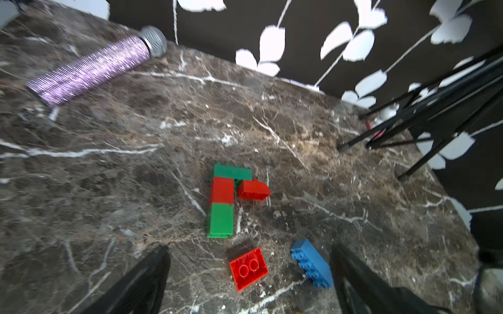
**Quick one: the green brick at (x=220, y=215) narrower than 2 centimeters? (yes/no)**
no

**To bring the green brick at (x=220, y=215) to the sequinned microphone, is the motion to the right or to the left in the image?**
left

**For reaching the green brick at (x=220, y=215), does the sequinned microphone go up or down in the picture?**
down

